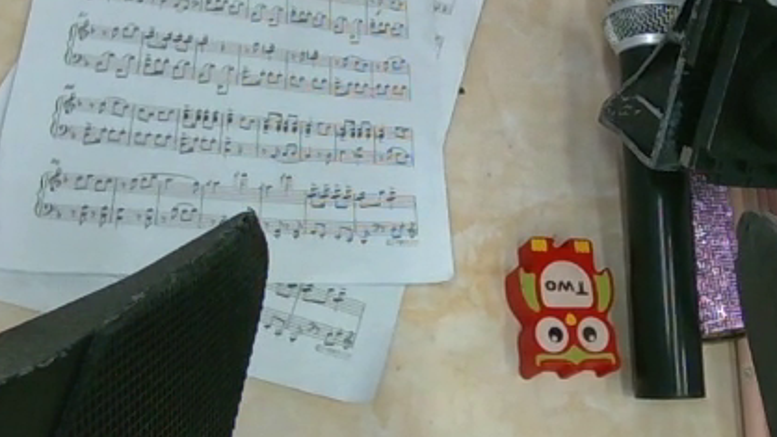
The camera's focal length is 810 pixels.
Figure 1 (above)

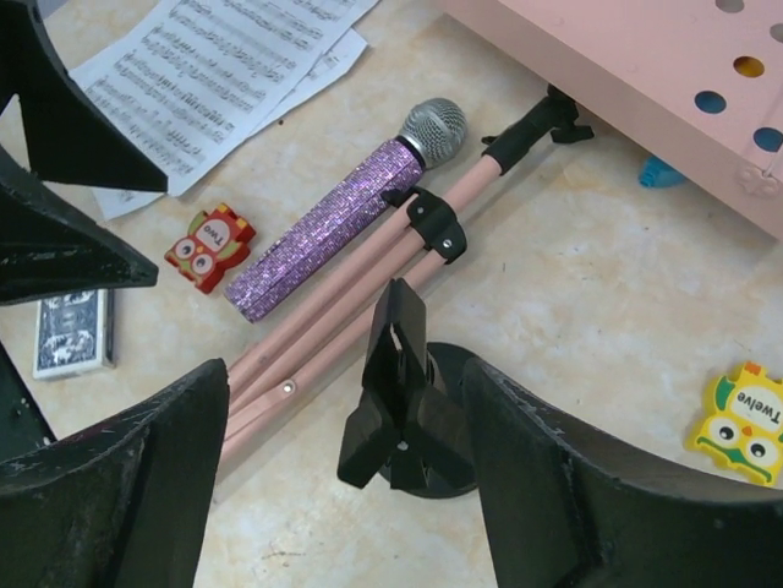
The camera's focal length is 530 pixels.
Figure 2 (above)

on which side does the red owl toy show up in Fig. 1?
right
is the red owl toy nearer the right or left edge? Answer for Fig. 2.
left
